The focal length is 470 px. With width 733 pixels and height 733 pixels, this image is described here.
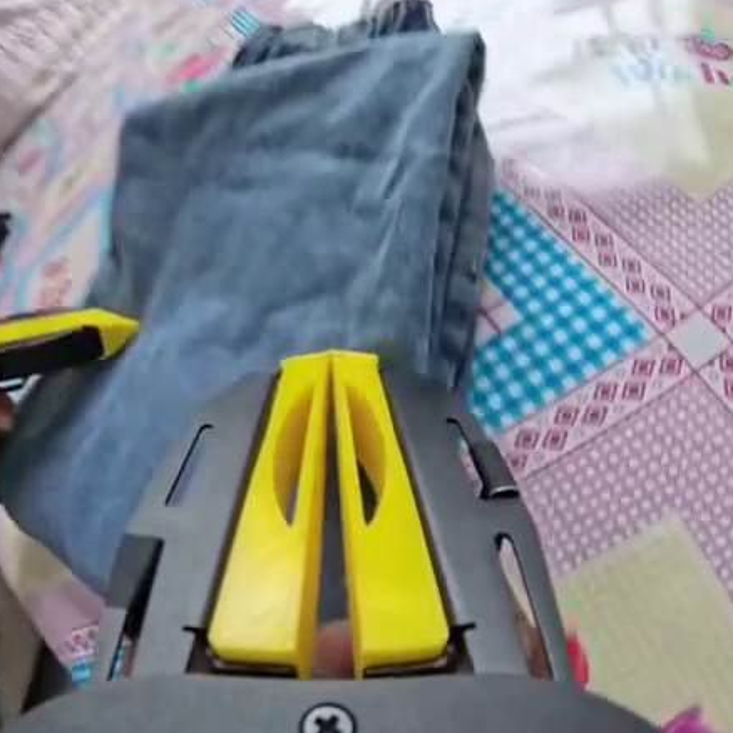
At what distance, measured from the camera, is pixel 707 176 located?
18.1 cm

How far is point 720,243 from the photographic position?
0.169 m

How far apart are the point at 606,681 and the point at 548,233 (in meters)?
0.191

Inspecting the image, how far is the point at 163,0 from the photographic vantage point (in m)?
1.052

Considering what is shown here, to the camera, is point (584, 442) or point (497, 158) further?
point (497, 158)

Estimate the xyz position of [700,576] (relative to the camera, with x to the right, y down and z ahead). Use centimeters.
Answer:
(11.6, 7.1, 13.0)

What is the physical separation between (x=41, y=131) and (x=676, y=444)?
1531 millimetres

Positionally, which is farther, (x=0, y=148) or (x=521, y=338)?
(x=0, y=148)

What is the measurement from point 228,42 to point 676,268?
63.7 centimetres

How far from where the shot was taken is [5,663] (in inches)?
33.88

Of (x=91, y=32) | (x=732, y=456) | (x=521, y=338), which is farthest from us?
(x=91, y=32)

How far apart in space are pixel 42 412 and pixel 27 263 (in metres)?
0.455

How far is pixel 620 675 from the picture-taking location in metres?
0.130

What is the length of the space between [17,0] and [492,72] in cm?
173.4

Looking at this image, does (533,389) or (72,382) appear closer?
(533,389)

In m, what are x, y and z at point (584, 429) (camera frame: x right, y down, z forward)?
(0.085, 0.024, 0.173)

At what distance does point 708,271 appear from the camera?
0.552ft

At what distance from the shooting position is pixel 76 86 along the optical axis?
108.9cm

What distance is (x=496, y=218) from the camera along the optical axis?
232 millimetres

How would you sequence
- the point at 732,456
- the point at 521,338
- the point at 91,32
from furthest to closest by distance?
1. the point at 91,32
2. the point at 521,338
3. the point at 732,456

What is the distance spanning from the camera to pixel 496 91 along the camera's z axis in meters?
0.270

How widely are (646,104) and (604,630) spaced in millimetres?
255

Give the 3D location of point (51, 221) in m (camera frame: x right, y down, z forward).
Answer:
(-0.465, -0.217, 0.588)
